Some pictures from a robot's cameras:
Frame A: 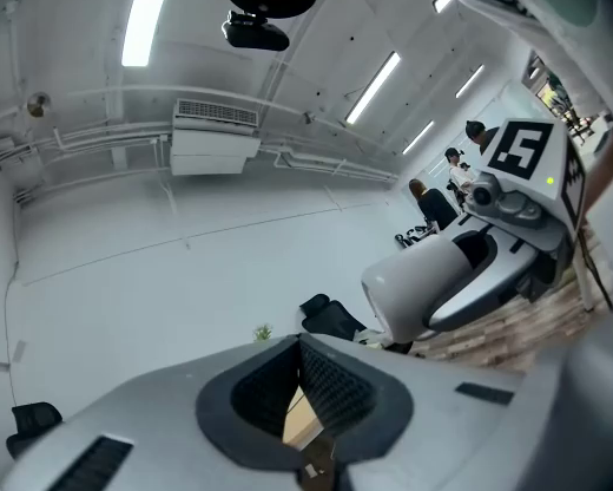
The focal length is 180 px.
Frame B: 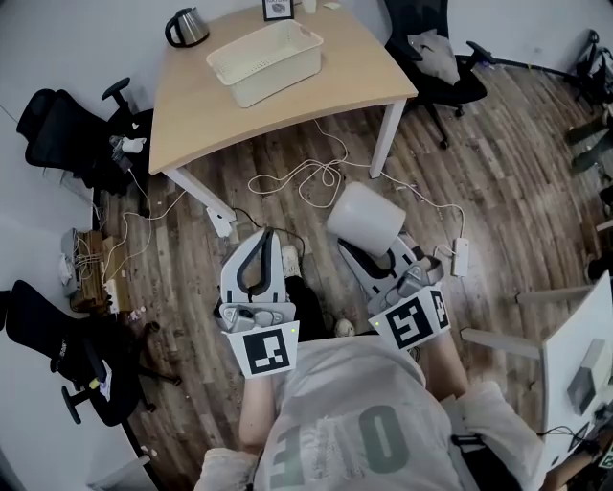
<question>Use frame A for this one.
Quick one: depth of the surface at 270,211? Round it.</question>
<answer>2.3 metres or so.</answer>
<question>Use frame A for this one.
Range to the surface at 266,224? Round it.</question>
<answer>Around 2.2 metres.</answer>
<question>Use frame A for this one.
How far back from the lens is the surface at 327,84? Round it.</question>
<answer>2.0 metres or so.</answer>
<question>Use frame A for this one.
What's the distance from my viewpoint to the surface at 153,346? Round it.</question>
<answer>Somewhere near 1.0 metres.</answer>
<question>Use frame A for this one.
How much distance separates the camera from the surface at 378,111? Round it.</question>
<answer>Estimated at 2.7 metres.</answer>
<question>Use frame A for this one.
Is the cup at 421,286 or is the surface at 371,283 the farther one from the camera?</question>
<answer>Farther: the surface at 371,283</answer>
